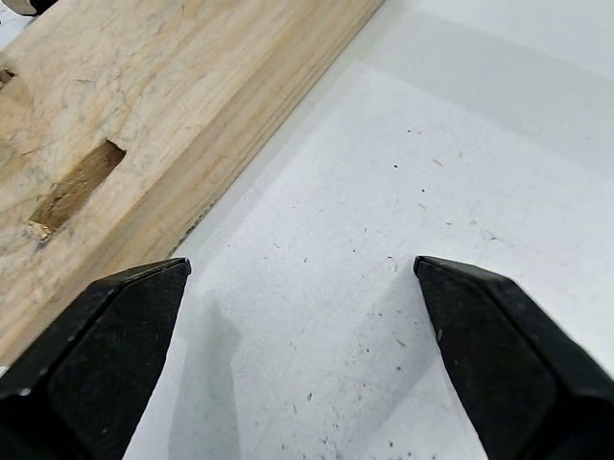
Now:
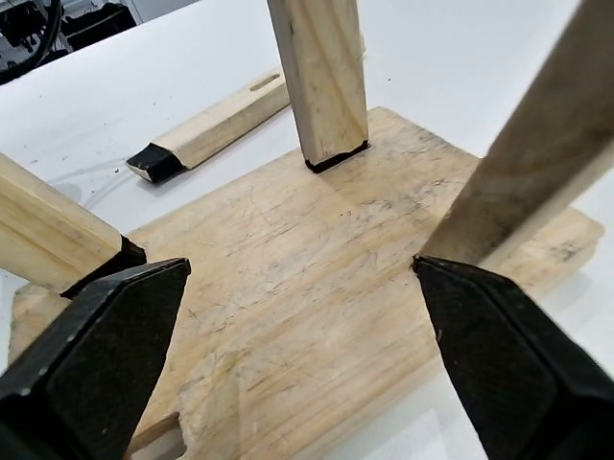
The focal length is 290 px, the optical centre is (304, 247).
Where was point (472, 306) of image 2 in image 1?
on the gripper
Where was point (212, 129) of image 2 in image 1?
out of view
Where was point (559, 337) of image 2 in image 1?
on the gripper
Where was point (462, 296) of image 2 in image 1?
on the gripper
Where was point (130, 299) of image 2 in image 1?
on the gripper
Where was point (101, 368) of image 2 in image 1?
on the gripper
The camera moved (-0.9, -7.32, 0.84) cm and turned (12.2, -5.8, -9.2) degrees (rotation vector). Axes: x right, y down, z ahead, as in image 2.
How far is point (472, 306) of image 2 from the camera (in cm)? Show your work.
In image 1: it moves with the camera, so can't triangulate
Estimated depth ≈ 6.8 cm
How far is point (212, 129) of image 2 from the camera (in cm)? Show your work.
In image 1: out of view, so can't triangulate
Estimated depth ≈ 22.3 cm
